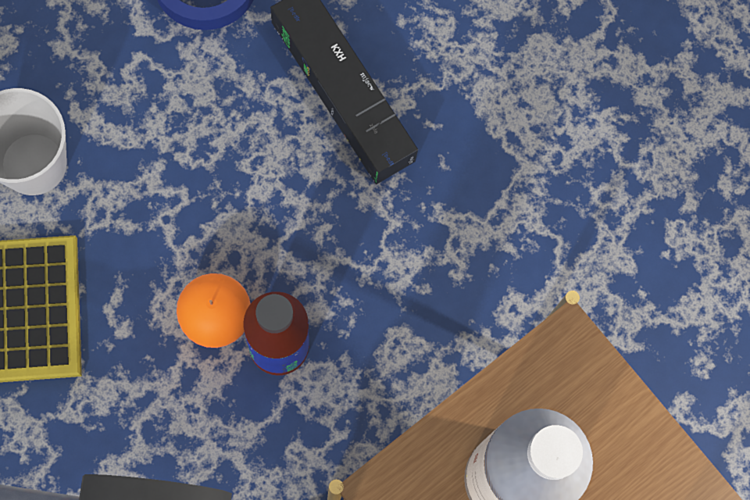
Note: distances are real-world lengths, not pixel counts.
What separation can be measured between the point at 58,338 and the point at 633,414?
54.1cm

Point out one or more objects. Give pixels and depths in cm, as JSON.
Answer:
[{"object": "bottle", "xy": [530, 459], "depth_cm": 80.9}, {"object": "box", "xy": [344, 87], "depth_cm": 131.8}]

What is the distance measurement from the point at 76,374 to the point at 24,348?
5.3cm

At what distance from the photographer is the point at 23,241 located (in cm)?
129.7

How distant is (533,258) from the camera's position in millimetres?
1328

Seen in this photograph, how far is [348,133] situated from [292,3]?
0.135 meters

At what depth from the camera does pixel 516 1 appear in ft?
4.558

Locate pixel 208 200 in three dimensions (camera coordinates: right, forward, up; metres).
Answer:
(-0.157, 1.328, 0.047)

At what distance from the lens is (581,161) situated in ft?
4.438

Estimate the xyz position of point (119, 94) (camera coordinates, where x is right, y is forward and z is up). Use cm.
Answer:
(-24.4, 135.0, 14.9)

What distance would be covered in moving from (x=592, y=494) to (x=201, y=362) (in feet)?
1.426

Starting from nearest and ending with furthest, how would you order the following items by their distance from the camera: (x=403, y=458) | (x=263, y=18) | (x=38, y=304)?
(x=403, y=458), (x=38, y=304), (x=263, y=18)

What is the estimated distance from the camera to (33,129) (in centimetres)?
132.2

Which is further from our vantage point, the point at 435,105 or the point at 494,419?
the point at 435,105

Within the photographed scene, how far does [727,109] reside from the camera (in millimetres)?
1372

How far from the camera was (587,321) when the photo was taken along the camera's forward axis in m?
1.028

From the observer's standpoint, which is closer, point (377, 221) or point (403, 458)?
point (403, 458)

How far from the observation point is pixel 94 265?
130.9cm
